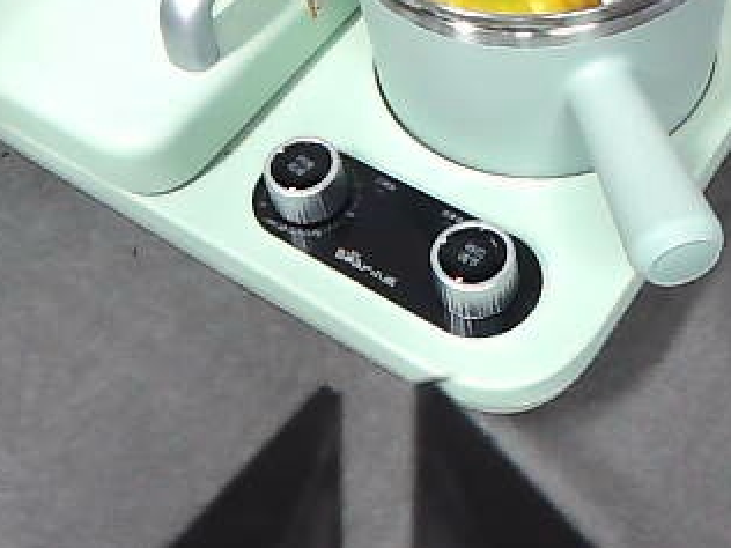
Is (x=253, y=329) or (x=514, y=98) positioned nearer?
(x=514, y=98)

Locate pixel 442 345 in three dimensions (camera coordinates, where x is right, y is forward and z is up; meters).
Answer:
(0.029, 0.399, -0.027)

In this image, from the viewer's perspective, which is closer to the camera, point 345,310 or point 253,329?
point 345,310

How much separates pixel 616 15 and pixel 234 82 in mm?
173

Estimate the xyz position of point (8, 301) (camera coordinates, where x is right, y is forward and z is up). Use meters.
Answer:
(-0.172, 0.509, -0.013)

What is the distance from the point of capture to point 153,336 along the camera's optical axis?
0.486 meters

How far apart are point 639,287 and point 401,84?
0.417 feet

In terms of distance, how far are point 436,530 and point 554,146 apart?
0.326m

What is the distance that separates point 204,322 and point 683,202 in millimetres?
237

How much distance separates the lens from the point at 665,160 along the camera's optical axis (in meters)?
0.345

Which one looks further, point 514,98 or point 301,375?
point 301,375

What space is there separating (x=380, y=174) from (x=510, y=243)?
2.98 inches

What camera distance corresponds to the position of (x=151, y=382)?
47.3cm

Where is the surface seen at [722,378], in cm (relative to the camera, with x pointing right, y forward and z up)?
(14.6, 43.4, -4.2)

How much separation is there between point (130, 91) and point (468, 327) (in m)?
0.180

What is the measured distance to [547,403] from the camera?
0.439 meters

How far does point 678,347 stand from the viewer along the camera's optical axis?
0.444m

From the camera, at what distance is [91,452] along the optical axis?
1.504 ft

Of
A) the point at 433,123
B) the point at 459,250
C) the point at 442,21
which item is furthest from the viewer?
the point at 433,123

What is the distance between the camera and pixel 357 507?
0.428 meters

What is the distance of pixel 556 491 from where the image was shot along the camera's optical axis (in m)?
0.419

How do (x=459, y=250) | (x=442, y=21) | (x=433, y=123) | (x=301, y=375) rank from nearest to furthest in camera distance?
(x=442, y=21)
(x=459, y=250)
(x=433, y=123)
(x=301, y=375)

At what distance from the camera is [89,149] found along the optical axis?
0.450 meters
